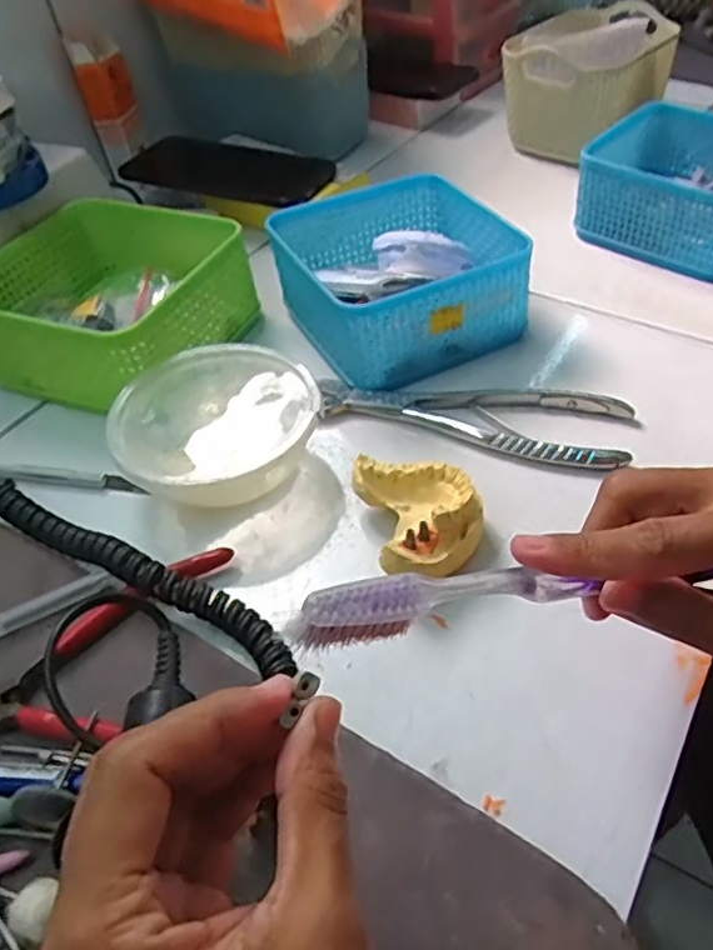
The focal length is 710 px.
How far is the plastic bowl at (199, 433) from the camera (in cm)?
38.1
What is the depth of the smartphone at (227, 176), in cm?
57.6
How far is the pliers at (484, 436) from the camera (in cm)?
41.7
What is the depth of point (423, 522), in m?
0.332
